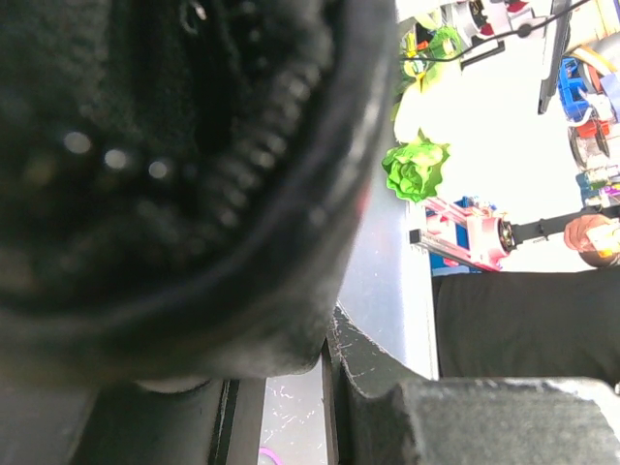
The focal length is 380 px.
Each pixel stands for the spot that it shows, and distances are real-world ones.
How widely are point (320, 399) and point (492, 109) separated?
2328 mm

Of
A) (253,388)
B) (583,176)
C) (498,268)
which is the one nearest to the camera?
(253,388)

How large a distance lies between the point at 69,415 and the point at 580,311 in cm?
110.6

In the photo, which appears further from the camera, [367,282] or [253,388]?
[367,282]

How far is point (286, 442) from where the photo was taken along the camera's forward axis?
1.545 ft

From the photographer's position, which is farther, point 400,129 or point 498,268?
point 498,268

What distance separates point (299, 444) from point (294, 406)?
4.7cm

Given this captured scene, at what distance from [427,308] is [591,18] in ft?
7.949

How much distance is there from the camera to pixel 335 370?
76 millimetres

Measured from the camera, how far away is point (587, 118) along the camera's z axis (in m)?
2.163

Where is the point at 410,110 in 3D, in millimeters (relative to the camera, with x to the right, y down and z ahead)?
(190, -252, 761)

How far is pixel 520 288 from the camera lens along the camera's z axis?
999 mm

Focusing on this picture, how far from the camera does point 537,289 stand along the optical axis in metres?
0.975

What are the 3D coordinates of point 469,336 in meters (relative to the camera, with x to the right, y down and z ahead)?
(0.408, 0.269, 1.002)

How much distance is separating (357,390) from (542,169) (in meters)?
2.521

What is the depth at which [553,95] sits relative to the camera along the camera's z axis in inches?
21.79

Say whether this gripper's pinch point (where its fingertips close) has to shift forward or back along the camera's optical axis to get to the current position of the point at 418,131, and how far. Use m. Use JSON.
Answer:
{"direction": "forward", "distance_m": 0.611}

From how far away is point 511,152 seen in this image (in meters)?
2.249

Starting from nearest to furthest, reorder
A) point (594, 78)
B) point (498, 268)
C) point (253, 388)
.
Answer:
1. point (253, 388)
2. point (498, 268)
3. point (594, 78)

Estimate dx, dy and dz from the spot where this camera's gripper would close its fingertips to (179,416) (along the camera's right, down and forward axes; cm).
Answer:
(-0.9, -0.2, -10.1)

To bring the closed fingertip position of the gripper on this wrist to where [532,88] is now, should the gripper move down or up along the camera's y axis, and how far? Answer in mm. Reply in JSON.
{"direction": "up", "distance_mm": 921}

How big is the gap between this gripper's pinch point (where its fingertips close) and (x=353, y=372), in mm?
77

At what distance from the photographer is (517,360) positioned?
932mm

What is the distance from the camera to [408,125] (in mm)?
758

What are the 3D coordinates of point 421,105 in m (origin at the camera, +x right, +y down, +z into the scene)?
(0.215, -0.265, 0.764)

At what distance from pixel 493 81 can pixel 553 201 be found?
0.851 m

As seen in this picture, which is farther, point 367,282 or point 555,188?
point 555,188
